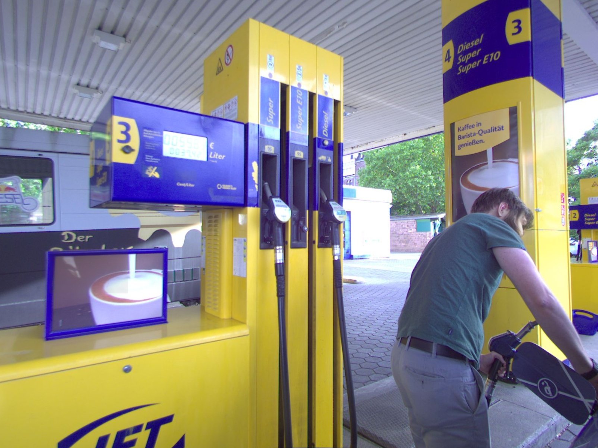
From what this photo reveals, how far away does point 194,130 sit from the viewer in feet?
4.96

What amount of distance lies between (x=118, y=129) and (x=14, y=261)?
3.90 metres

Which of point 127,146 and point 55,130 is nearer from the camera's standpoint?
point 127,146

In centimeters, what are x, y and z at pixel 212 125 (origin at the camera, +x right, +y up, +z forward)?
(-31, 35, 138)

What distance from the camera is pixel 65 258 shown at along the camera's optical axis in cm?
458

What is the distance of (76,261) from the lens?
4599 millimetres

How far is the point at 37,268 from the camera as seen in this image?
4.39 metres

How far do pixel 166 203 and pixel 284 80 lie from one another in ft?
2.11

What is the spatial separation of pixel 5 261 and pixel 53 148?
4.44 feet

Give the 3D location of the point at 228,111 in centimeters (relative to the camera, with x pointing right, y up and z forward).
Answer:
(-27, 42, 144)

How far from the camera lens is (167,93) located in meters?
1.18

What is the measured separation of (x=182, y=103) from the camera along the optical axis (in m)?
1.38

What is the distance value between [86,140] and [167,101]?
13.9 ft

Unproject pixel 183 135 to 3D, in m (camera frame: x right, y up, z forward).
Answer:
(-0.39, 0.29, 1.29)

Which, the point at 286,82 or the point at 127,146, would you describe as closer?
the point at 127,146

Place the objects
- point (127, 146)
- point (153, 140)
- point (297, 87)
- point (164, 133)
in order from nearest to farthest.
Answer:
point (164, 133) → point (127, 146) → point (153, 140) → point (297, 87)

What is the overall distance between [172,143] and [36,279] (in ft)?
13.6

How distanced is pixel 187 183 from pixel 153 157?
10.4 inches

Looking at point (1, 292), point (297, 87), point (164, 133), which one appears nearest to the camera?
point (164, 133)

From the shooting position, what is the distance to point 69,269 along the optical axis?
4.57 metres

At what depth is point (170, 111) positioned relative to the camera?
1.27 metres

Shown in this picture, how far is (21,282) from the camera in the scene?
4.33 m

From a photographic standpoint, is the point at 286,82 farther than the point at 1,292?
No
